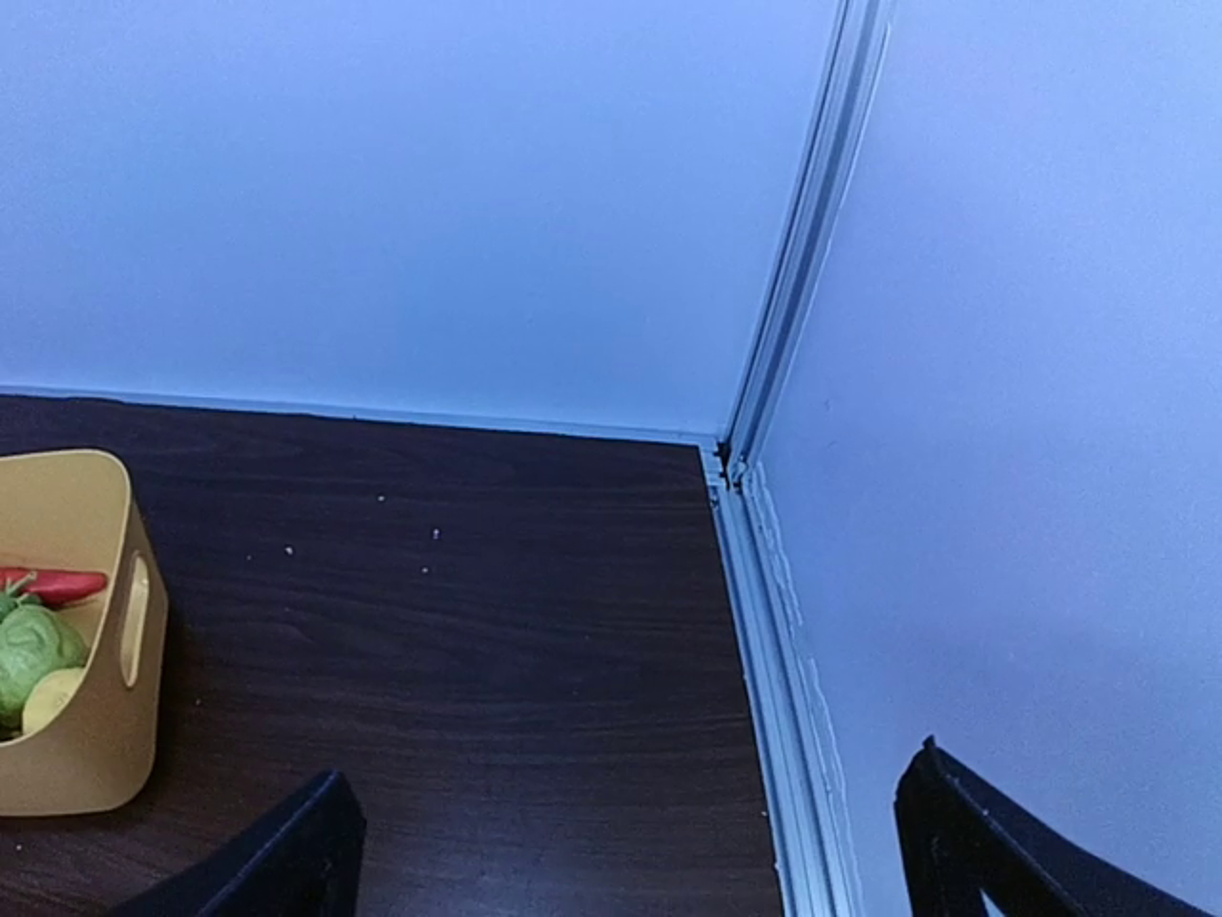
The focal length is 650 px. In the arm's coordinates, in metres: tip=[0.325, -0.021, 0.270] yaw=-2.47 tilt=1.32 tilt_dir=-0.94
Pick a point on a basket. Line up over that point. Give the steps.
Basket: pixel (96, 747)
Where the gripper would land: below the image
Offset right in the image ≈ -0.240 m
Offset up in the image ≈ 0.049 m
Image right, in the arm's axes = (cos(yaw), sin(yaw)) = (cos(-2.47), sin(-2.47)) = (-0.783, -0.622)
Image up, in the arm's axes = (-sin(yaw), cos(yaw)) = (0.622, -0.783)
Move = offset right * image right + offset up * image up = -0.240 * (-0.783, -0.622) + 0.049 * (0.622, -0.783) = (0.218, 0.111) m
Target = tip + move = (0.325, -0.021) + (0.218, 0.111) = (0.543, 0.090) m
Length of the move = sqrt(0.218^2 + 0.111^2) = 0.245 m
Already lined up (within 0.02 m)? 0.245 >= 0.02, so no
